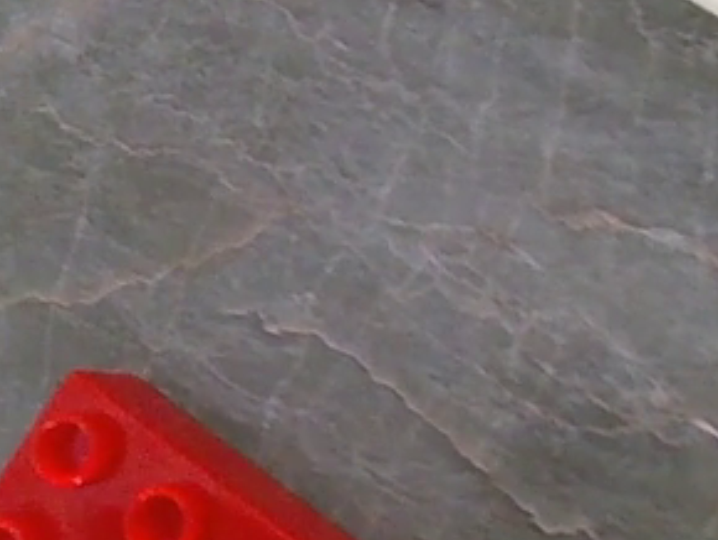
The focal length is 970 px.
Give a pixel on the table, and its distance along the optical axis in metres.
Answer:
(481, 172), 0.143 metres

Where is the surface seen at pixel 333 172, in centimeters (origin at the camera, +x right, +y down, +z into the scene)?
(-0.4, -1.5, 14.8)

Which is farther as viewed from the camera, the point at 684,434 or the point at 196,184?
the point at 196,184

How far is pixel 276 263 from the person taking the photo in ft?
0.486

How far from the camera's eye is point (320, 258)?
0.481 feet

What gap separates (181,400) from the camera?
0.148 m

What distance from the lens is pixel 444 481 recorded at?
138 mm

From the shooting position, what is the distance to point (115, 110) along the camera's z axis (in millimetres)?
158

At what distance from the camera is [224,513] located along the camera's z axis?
12.3 centimetres

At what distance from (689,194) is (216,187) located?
7.1 cm

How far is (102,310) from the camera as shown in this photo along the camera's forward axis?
153 millimetres

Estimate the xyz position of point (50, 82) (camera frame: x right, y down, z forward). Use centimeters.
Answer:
(-5.0, -3.1, 16.2)

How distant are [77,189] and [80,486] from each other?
51mm

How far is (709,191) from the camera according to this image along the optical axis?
13.5 cm

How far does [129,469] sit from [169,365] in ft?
0.081

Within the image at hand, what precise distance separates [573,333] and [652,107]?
0.115 feet
